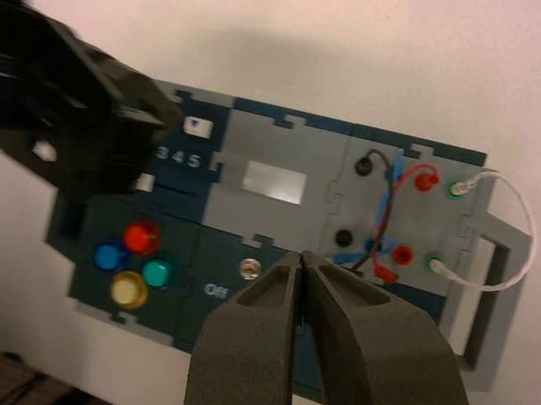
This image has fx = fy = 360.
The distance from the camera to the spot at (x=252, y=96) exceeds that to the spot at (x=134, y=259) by 2.6 in.
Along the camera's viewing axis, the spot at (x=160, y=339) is 12.2 in out.
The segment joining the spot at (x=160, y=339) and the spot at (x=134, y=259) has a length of 2.8 in.
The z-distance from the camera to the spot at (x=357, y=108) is 14.1 in.
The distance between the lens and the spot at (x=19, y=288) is 17.5 in.
